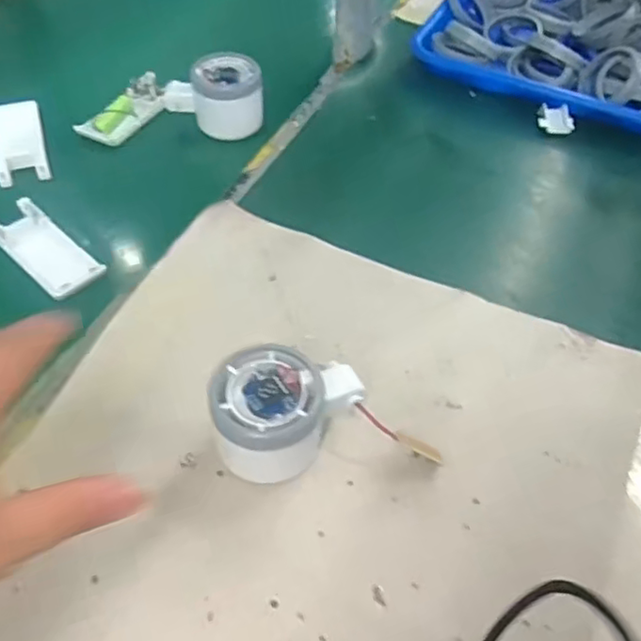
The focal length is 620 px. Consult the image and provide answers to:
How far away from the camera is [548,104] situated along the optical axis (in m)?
0.567

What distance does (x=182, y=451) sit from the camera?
0.351 metres

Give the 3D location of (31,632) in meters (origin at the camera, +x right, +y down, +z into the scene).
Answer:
(-0.133, 0.143, 0.289)

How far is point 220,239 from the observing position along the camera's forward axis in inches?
17.69

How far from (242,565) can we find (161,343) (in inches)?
5.91

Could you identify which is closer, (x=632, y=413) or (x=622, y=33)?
(x=632, y=413)

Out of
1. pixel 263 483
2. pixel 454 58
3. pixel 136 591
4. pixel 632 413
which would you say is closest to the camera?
pixel 136 591

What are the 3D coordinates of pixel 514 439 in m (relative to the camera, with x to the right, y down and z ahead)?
(0.112, 0.069, 0.362)

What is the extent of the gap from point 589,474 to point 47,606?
0.289 meters

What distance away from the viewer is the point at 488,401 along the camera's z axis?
0.375 m

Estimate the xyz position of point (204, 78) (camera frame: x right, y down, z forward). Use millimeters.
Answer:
(-98, -206, 530)

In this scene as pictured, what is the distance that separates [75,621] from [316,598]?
0.369 feet

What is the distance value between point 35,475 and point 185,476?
0.260 feet

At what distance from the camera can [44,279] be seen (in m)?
0.432

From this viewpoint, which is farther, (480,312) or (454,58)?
(454,58)

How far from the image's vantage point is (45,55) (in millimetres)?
800

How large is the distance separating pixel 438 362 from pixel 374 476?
8.8cm

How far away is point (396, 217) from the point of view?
0.556m

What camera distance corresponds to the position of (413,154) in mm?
559

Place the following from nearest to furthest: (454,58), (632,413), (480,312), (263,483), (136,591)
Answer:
(136,591)
(263,483)
(632,413)
(480,312)
(454,58)

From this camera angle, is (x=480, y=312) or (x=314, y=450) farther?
(x=480, y=312)

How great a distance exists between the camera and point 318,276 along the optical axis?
44.0cm

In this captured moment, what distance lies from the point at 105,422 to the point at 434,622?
208 millimetres
